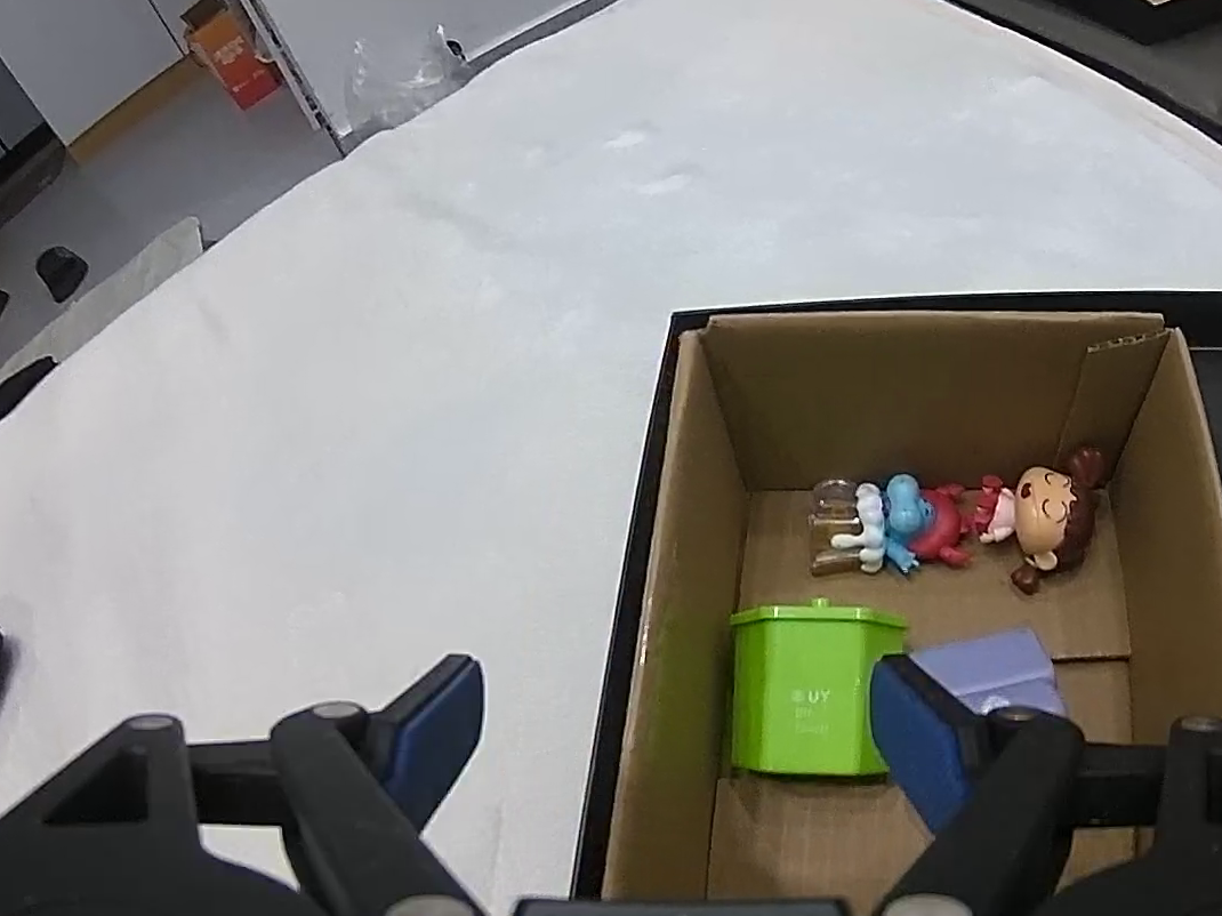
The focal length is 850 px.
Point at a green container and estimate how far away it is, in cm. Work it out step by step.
Position in the image: (810, 707)
Opposite edges: (814, 779), (819, 600)
Span in pixels = sqrt((819 - 814)**2 + (779 - 600)**2) = 179 px
Real span ~ 4.9 cm
Distance = focal length * real span / span in pixels = 850 * 4.9 / 179 = 23.3 cm
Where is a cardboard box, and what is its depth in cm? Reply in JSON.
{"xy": [666, 573], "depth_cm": 20.8}
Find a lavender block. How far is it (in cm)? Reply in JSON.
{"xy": [993, 673], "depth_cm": 22.0}
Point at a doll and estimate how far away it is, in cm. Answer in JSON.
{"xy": [1050, 513], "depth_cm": 24.8}
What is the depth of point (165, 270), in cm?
137.7
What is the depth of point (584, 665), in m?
0.305
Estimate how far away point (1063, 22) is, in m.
0.482
